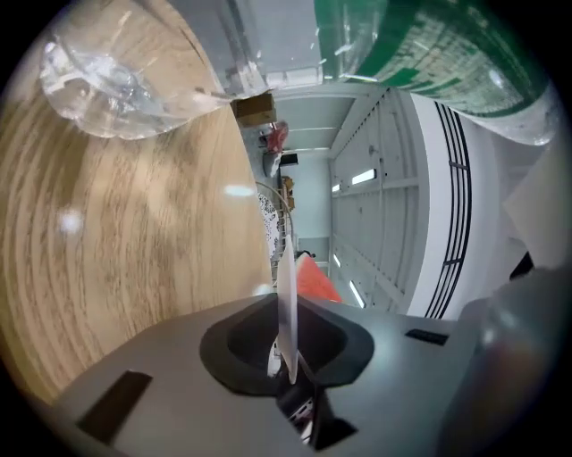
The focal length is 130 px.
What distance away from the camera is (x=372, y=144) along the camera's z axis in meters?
2.396

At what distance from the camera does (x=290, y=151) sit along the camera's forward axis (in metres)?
5.072

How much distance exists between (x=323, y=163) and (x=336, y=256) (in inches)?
148.71

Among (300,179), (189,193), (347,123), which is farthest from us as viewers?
(300,179)

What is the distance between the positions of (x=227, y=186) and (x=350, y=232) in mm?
4589

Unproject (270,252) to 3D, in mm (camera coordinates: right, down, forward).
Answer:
(-65, 117, 654)

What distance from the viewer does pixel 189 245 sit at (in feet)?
0.244

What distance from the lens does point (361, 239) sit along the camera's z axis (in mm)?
3383

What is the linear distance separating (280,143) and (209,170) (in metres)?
4.095

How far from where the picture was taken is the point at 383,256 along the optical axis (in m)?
2.347

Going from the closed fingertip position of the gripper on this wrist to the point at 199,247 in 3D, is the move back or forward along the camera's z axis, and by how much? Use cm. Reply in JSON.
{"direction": "back", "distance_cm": 2.8}

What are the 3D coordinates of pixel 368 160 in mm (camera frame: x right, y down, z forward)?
(1997, -1609, 2673)

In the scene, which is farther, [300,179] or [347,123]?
[300,179]

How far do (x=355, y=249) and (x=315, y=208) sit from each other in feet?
7.760

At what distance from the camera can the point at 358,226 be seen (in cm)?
353.4

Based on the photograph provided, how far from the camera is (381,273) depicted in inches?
92.03

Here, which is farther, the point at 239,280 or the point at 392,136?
the point at 392,136

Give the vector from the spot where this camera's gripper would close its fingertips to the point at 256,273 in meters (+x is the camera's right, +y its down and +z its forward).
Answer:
(-0.044, 0.006, 0.059)

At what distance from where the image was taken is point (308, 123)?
3.227 meters

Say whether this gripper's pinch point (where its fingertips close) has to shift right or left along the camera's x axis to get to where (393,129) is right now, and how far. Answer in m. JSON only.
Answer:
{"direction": "right", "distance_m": 1.875}

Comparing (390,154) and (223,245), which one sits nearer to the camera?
(223,245)

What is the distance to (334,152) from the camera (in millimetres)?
4824

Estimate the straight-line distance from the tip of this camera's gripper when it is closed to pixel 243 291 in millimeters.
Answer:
56

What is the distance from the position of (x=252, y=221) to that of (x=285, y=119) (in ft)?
13.172

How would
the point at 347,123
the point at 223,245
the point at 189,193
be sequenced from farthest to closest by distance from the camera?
the point at 347,123 → the point at 223,245 → the point at 189,193

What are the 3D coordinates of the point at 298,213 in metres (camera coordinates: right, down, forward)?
(0.642, -0.617, 5.601)

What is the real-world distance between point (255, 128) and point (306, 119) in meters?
1.393
